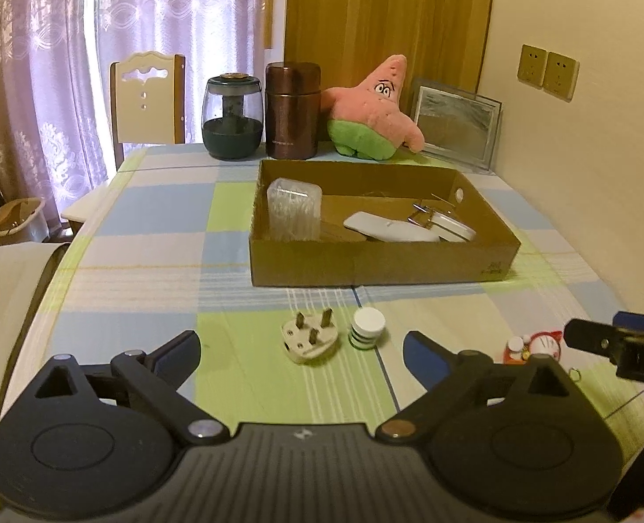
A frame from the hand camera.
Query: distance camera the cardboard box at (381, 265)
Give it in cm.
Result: 35.8 cm.
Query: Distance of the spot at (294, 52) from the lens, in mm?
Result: 582 mm.
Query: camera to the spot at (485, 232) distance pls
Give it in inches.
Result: 17.5 in.
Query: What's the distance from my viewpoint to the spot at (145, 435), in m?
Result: 0.052 m.
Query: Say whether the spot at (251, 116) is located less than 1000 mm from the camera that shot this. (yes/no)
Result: Yes.
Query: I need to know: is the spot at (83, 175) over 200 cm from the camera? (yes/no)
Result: No.
